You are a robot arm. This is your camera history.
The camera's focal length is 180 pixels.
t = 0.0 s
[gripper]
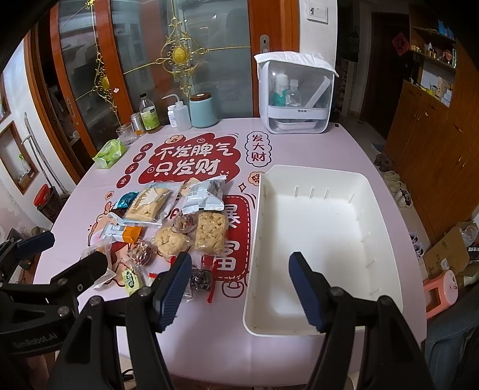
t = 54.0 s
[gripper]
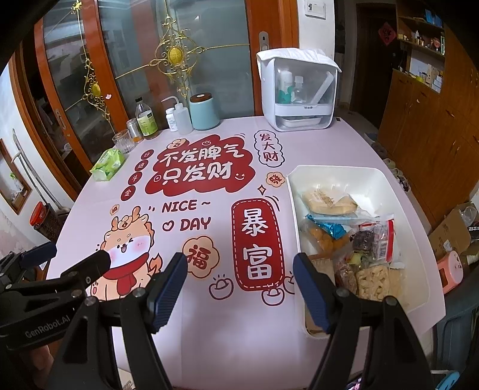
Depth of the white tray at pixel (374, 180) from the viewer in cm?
35.4cm

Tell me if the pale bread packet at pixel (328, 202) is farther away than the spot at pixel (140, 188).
no

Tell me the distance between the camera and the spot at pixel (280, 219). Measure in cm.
38.9cm

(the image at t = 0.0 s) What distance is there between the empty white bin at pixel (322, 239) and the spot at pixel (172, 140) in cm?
63.8cm

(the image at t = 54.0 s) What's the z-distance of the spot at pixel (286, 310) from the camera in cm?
26.9cm

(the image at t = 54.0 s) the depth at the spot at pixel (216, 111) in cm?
66.2cm

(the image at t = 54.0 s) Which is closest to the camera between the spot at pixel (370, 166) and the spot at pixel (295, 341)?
the spot at pixel (295, 341)

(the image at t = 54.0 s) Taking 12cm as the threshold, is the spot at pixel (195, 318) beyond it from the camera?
yes

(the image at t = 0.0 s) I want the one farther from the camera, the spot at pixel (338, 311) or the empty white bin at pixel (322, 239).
the empty white bin at pixel (322, 239)

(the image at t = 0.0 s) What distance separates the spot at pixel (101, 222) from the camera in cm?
41.9cm

